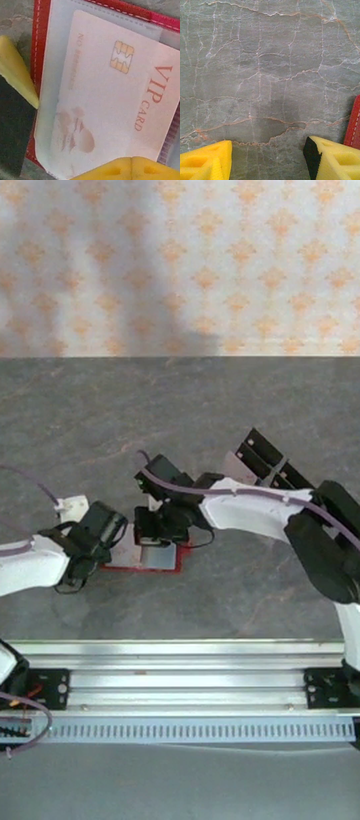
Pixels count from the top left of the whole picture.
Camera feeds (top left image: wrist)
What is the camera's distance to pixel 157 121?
10.2 cm

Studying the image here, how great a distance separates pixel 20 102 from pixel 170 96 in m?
0.070

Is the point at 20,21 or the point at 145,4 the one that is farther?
the point at 20,21

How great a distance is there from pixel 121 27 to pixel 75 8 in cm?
2.4

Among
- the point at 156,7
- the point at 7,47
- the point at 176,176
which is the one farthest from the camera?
the point at 7,47

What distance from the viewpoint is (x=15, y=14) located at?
14.8cm

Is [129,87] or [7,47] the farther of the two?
[7,47]

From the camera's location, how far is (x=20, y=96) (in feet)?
0.427

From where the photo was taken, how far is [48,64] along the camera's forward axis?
0.133m

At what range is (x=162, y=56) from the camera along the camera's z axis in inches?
3.70

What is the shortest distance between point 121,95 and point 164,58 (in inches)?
0.99

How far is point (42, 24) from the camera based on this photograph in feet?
0.426

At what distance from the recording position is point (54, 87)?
134mm

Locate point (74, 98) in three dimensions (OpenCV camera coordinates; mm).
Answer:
(-7, 4, 127)

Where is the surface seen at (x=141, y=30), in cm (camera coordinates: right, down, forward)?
(1.9, -2.2, 9.8)

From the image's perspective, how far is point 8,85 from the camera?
12.5cm

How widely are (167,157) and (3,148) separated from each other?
0.230 feet

